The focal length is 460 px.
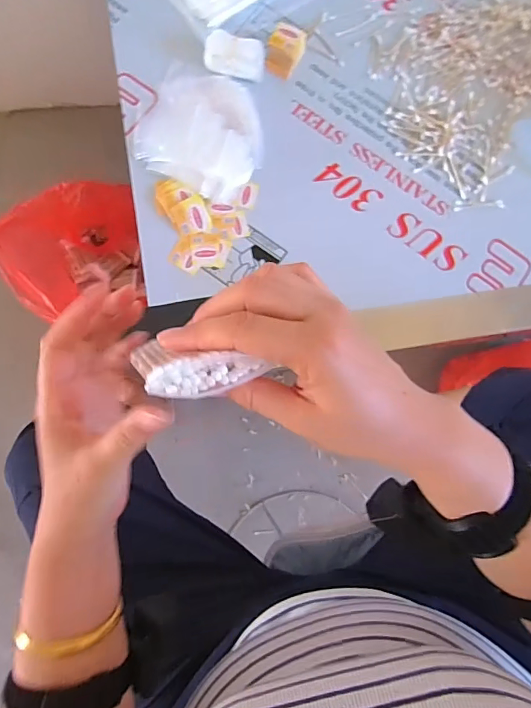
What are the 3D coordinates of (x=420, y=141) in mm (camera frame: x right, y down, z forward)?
(230, -314, 679)

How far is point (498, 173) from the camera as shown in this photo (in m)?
0.682

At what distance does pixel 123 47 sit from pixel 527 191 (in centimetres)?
69.1

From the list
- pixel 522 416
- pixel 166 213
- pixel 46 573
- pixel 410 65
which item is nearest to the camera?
pixel 46 573

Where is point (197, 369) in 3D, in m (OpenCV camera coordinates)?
(-0.035, 0.008, 0.233)

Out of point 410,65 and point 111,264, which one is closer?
point 410,65

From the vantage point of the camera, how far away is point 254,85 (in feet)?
2.211

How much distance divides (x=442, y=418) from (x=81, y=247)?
3.227 ft

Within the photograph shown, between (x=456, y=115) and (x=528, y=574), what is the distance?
642mm

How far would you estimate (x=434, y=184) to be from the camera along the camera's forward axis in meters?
0.675

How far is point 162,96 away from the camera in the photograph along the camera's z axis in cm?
66.5

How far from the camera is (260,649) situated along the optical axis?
1.154ft

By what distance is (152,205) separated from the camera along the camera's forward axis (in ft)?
2.077

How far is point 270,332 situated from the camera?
225 mm

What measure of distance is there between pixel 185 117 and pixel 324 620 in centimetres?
64.4

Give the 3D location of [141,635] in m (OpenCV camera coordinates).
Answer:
(-0.093, 0.210, 0.343)

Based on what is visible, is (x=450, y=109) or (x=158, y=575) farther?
(x=450, y=109)

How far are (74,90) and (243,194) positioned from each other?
0.904 metres

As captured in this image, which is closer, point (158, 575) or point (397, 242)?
point (158, 575)

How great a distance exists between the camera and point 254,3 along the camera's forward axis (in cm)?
71.1

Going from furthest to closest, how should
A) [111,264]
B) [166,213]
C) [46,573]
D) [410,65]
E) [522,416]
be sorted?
[111,264] > [410,65] > [166,213] > [522,416] > [46,573]

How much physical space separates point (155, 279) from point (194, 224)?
0.304ft

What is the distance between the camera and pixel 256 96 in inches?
26.33
